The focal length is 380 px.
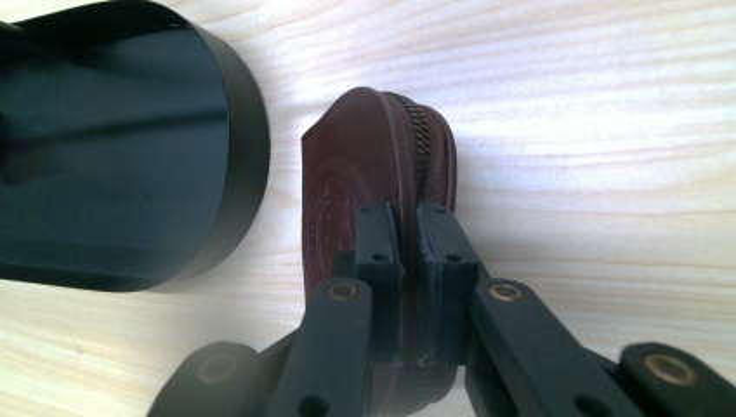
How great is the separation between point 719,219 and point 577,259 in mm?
49

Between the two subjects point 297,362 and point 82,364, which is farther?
point 82,364

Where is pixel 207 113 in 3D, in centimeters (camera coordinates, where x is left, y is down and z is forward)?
(8.8, -5.2, 20.8)

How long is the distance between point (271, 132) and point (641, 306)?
0.594 ft

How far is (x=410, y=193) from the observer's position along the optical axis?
0.110 meters

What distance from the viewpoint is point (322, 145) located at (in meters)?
0.157

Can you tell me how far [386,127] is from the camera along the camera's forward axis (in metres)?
0.118

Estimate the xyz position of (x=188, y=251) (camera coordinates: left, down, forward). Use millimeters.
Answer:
(102, 25, 215)

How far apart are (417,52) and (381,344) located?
13.7 centimetres

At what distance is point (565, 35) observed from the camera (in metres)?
0.151

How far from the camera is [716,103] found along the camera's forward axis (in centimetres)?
13.5

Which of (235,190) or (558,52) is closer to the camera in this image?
(558,52)

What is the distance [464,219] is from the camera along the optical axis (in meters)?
0.165

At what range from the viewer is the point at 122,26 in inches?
8.72

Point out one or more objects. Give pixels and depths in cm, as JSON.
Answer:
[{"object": "tray wall", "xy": [238, 148], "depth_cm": 17.5}, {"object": "pouch", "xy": [365, 164], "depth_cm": 13.0}]

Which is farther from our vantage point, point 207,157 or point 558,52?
point 207,157

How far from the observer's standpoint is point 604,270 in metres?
0.147

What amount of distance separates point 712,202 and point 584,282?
2.04 inches
